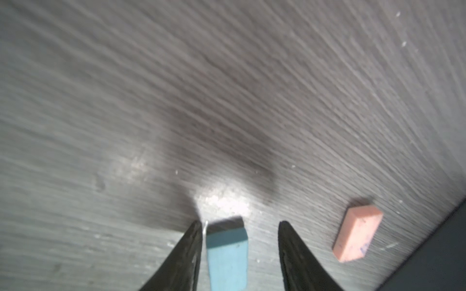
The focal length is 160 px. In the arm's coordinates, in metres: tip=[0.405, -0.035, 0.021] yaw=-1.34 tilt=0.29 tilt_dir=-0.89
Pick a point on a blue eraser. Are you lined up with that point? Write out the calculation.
Blue eraser: pixel (227, 244)
Going straight down, the gripper lands at: (235, 224)
Offset right in the image ~ -0.006 m
Offset up in the image ~ -0.006 m
Image right, in the arm's axes = (cos(yaw), sin(yaw)) = (cos(-1.34), sin(-1.34)) = (0.229, -0.973)
Image up, in the arm's axes = (-sin(yaw), cos(yaw)) = (0.973, 0.229)
Move = offset right * image right + offset up * image up = -0.006 * (0.229, -0.973) + (-0.006) * (0.973, 0.229) = (-0.007, 0.004) m
Target = tip + move = (0.405, -0.035) + (-0.007, 0.004) = (0.398, -0.031) m
Length of the move = sqrt((-0.007)**2 + 0.004**2) = 0.008 m
Lined up (within 0.02 m)? 0.008 < 0.02, so yes
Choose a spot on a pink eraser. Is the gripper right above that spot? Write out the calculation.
Pink eraser: pixel (363, 218)
Going straight down, the gripper lands at: (235, 224)
Offset right in the image ~ 0.092 m
Offset up in the image ~ -0.010 m (as if seen from straight overhead; perspective puts the point's pixel above the landing spot)
Image right, in the arm's axes = (cos(yaw), sin(yaw)) = (cos(-1.34), sin(-1.34)) = (0.229, -0.973)
Image up, in the arm's axes = (-sin(yaw), cos(yaw)) = (0.973, 0.229)
Move = offset right * image right + offset up * image up = 0.092 * (0.229, -0.973) + (-0.010) * (0.973, 0.229) = (0.011, -0.092) m
Target = tip + move = (0.405, -0.035) + (0.011, -0.092) = (0.416, -0.127) m
Length of the move = sqrt(0.011**2 + (-0.092)**2) = 0.093 m
Lined up (within 0.02 m)? 0.093 >= 0.02, so no
